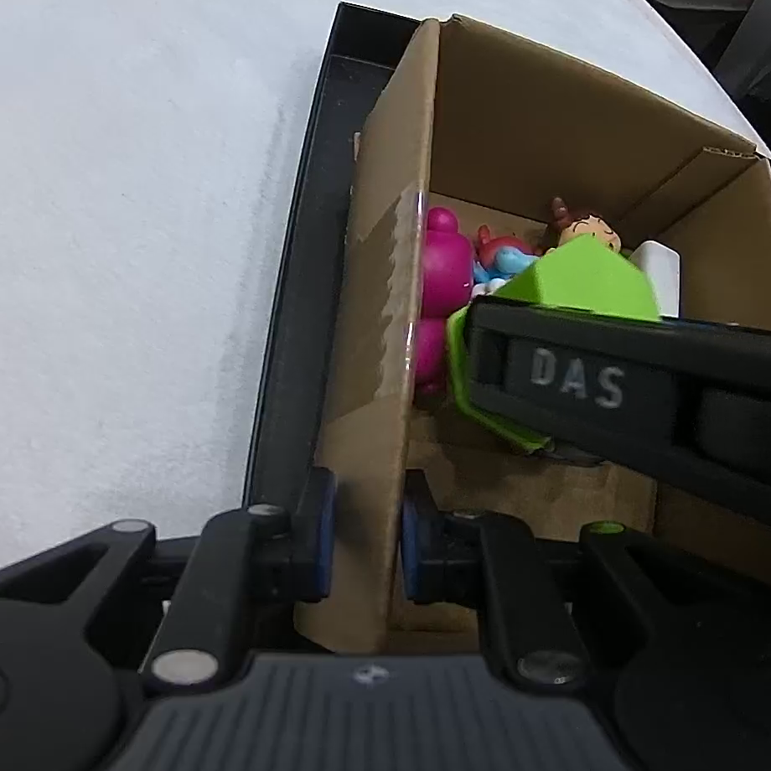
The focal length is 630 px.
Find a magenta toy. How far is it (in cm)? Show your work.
Location: (447, 256)
Edges: (436, 389), (452, 212)
Span in pixels = sqrt((452 - 436)^2 + (389 - 212)^2) = 178 px
Physical span: about 6.3 cm
Depth = focal length * physical span / span in pixels = 630 * 6.3 / 178 = 22.3 cm
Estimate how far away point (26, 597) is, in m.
0.075
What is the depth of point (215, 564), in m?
0.083
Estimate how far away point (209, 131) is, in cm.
26.3
